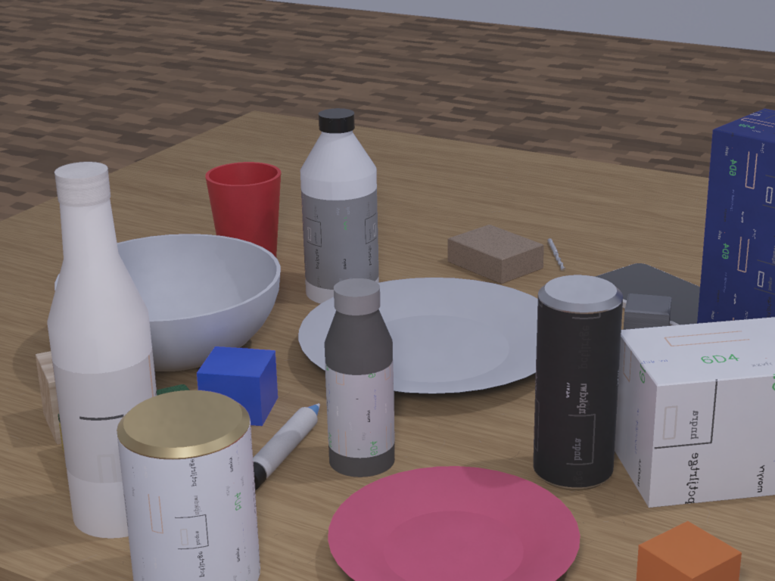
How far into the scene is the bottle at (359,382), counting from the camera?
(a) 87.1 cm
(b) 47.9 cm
a

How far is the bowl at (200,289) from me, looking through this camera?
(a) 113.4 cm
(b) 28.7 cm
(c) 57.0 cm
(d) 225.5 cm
a

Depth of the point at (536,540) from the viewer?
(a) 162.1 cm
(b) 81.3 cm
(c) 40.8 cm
b

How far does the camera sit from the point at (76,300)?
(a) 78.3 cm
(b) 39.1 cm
a

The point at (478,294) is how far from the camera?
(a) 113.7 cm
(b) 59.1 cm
a

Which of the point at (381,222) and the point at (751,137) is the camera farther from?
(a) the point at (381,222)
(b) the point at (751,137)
a

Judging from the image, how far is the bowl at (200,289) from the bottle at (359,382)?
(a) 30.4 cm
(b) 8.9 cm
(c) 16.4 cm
a

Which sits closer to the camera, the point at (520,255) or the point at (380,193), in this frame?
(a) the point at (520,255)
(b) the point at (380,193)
a

